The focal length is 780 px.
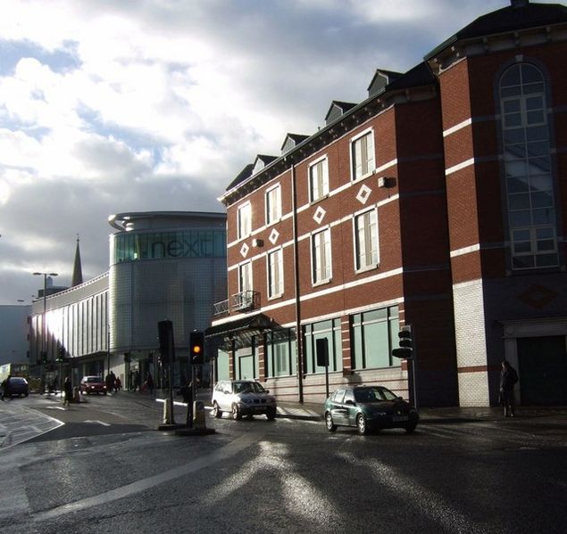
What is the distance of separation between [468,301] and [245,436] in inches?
449

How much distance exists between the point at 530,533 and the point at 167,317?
7404 centimetres

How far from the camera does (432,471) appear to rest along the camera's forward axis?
11.6 meters

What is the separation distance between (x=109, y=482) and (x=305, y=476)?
3028mm

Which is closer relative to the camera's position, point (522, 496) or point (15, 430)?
point (522, 496)

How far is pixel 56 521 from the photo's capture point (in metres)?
8.83

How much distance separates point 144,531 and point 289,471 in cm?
456

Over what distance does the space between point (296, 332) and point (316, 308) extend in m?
1.96

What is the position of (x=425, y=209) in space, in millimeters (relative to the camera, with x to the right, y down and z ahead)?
(5518, -2256, 30469)

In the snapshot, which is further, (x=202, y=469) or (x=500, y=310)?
(x=500, y=310)

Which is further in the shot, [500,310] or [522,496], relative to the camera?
[500,310]

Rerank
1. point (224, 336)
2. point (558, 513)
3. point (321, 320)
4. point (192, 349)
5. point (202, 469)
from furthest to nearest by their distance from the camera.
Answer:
point (224, 336) → point (321, 320) → point (192, 349) → point (202, 469) → point (558, 513)

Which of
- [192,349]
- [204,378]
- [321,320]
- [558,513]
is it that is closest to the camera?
[558,513]

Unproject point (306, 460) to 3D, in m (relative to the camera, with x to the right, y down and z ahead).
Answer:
(0.41, 3.40, 13.76)

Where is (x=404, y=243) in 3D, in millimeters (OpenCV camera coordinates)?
(4725, -903, 30500)

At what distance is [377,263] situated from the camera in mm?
32125

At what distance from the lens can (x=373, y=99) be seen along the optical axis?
32.1m

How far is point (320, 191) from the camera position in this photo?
37250 mm

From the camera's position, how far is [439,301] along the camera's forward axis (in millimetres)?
29766

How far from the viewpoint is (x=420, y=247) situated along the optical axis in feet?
99.7

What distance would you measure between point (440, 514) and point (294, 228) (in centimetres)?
3087

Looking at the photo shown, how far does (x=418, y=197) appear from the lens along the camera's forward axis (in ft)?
100

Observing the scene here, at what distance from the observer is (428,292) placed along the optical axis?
98.4 ft
